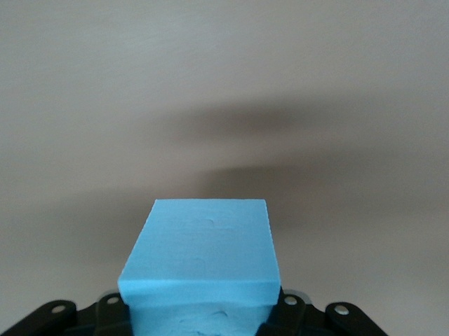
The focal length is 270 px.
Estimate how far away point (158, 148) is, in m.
0.233
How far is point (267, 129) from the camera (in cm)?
23.1
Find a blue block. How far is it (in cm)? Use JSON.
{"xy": [201, 260], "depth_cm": 11.4}
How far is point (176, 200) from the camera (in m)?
0.153
